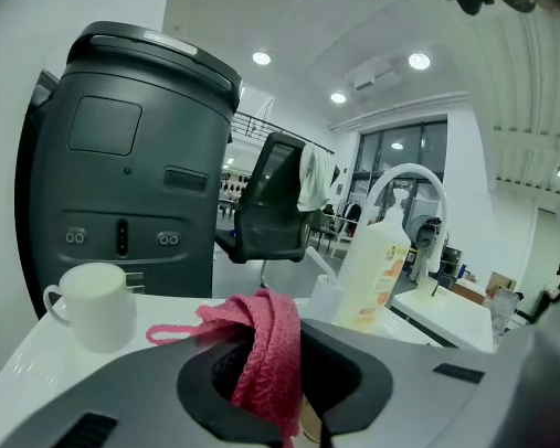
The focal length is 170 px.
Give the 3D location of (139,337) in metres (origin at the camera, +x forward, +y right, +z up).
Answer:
(0.161, -0.197, -0.154)

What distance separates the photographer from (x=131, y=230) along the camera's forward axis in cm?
32.4

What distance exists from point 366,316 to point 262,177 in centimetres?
63.3

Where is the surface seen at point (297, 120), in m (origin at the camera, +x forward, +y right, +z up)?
(5.821, 0.661, 3.891)

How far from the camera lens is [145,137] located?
0.991ft

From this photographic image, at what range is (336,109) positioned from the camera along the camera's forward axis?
5.833m

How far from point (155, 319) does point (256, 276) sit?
1393 millimetres

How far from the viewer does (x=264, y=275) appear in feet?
5.366

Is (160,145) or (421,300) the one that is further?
(421,300)

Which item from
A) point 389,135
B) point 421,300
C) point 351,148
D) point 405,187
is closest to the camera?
point 421,300

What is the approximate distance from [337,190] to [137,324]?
694.4 centimetres

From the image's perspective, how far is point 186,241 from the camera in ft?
1.433

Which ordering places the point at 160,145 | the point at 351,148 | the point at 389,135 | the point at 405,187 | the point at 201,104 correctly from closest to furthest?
the point at 160,145
the point at 201,104
the point at 405,187
the point at 389,135
the point at 351,148

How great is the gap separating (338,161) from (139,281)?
289.89 inches

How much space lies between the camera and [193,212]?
0.440 metres

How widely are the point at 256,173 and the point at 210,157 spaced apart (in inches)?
10.93

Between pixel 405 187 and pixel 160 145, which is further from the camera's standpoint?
pixel 405 187

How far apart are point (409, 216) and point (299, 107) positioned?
5.358m

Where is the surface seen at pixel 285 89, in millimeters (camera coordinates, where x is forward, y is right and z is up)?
(5077, 199, 4703)

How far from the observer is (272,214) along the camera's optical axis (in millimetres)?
855

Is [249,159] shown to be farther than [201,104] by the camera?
Yes

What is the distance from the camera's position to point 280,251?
34.87 inches

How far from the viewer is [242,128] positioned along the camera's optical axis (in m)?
5.286
